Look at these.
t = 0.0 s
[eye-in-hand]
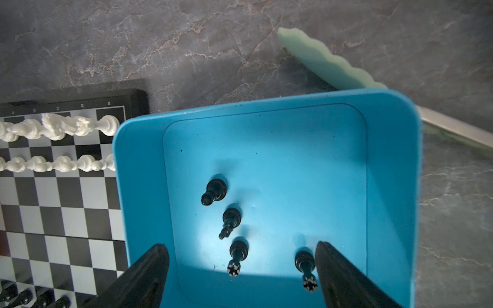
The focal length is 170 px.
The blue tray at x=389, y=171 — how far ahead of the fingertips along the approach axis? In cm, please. 3.0 centimeters
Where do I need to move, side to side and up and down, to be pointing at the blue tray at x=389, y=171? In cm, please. Right by 9.5 centimeters / up by 2.9 centimeters
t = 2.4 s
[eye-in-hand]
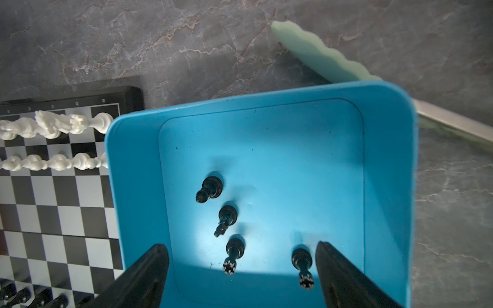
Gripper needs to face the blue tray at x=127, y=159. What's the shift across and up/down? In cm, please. Left by 8.5 centimeters / up by 2.3 centimeters
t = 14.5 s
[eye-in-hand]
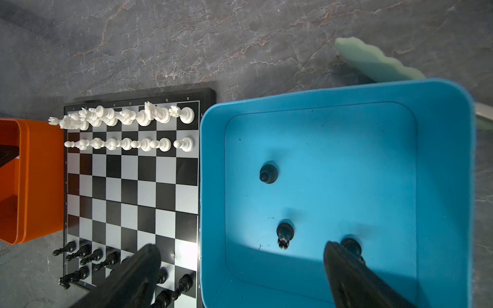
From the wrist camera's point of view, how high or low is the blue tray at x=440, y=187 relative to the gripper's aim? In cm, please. Up by 1.3 centimeters
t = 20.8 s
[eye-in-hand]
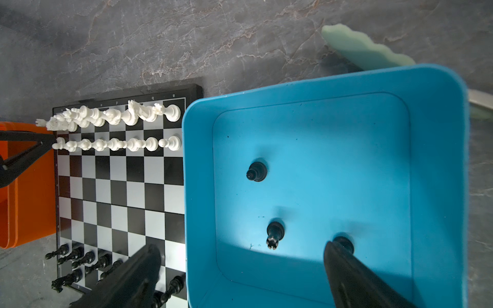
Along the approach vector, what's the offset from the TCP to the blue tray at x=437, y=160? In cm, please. 3.3 centimeters
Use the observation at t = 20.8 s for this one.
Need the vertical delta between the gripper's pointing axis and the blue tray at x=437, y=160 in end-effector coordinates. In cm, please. Up by 3.4 centimeters
